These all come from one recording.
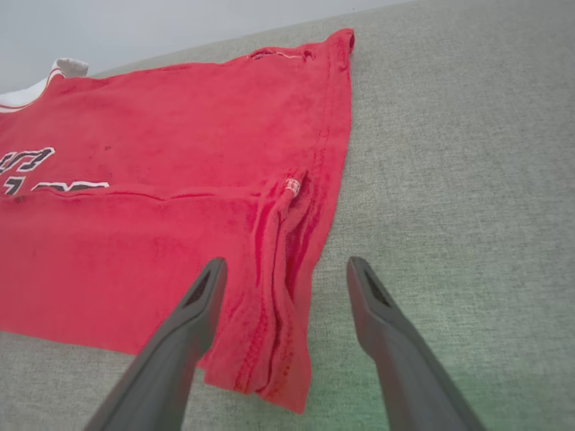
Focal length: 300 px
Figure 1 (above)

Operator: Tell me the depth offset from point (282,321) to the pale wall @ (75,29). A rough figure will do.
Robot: approx. 30 centimetres
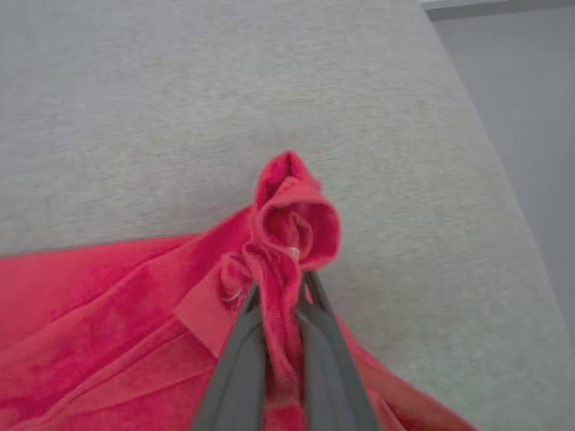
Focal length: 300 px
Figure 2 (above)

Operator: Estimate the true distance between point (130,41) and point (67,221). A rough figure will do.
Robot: approx. 16 centimetres
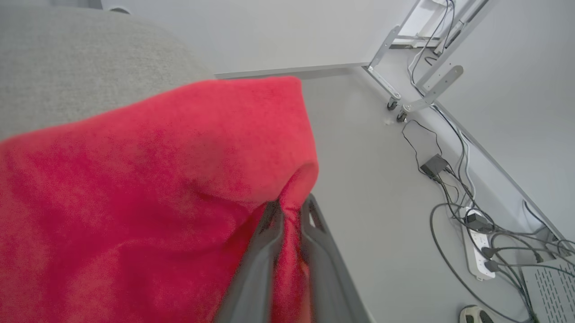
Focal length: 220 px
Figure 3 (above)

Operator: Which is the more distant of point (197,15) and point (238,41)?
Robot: point (238,41)
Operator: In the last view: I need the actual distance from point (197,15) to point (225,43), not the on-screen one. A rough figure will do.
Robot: approx. 8 centimetres
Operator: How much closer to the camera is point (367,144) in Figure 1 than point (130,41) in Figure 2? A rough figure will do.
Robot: 5 centimetres
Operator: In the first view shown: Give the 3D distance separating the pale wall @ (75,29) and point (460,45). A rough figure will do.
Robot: approx. 52 centimetres
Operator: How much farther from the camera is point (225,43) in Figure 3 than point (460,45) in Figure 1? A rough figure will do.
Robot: 27 centimetres
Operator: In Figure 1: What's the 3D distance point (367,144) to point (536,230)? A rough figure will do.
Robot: approx. 9 centimetres
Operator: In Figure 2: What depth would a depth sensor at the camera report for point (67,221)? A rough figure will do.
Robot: approx. 18 centimetres
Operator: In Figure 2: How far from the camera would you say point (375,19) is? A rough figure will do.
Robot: approx. 26 centimetres
